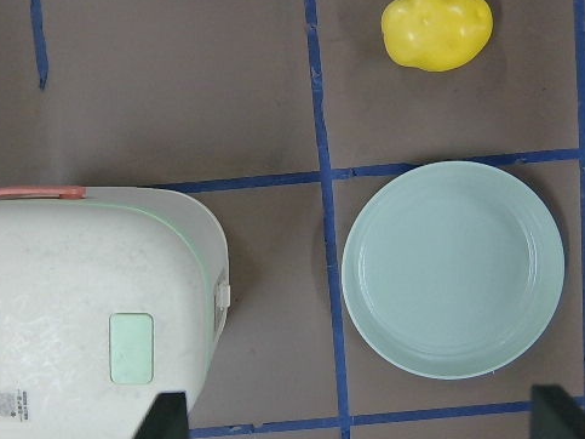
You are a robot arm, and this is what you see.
The surface at (235, 29) lies at a distance from the surface at (166, 131) of about 11.1cm.
Relative to the camera, the surface at (299, 317) sits at a depth of 53.5cm.
The image puts the surface at (259, 55) at a depth of 49.5cm.
